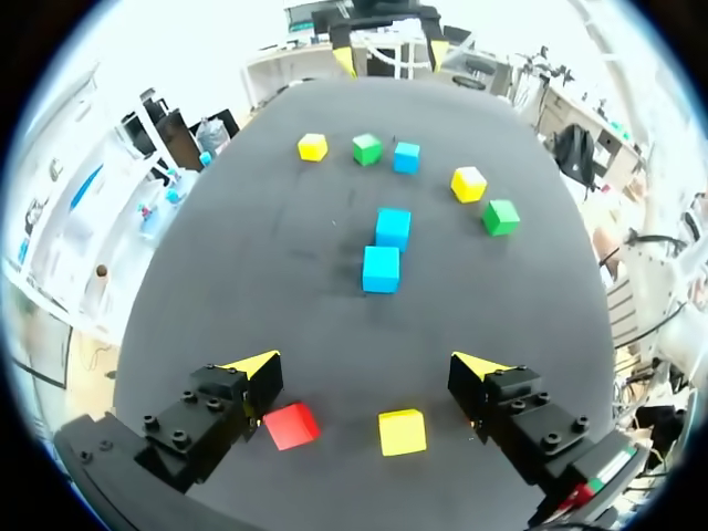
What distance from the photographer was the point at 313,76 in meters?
2.219

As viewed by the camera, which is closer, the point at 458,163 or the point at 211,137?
the point at 458,163

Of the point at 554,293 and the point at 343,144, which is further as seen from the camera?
the point at 343,144

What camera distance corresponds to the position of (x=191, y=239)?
10.18 inches

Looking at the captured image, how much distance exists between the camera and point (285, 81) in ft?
7.525

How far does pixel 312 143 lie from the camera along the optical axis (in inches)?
11.30

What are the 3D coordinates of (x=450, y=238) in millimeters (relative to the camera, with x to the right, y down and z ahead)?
(94, -35, 241)

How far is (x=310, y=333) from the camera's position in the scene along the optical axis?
199 mm

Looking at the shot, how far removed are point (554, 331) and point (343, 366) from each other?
22.4cm

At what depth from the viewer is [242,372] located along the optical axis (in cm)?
7.3

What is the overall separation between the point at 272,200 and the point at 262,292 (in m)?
0.129

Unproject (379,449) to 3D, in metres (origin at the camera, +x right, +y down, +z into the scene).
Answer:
(0.013, 0.146, 0.148)

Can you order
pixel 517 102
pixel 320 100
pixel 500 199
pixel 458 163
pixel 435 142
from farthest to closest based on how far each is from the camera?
pixel 517 102, pixel 320 100, pixel 435 142, pixel 458 163, pixel 500 199

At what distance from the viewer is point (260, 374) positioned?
0.273 ft

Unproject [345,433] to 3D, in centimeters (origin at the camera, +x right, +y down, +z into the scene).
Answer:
(-1.5, 13.3, 15.7)

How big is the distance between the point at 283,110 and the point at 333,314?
50.3 cm

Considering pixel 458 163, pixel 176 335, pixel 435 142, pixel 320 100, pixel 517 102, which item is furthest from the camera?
pixel 517 102

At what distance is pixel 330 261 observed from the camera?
0.761 feet

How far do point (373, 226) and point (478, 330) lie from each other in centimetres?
15.3

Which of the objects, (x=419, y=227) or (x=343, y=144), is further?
(x=343, y=144)

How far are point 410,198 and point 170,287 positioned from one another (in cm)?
32.9

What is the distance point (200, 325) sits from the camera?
201 mm
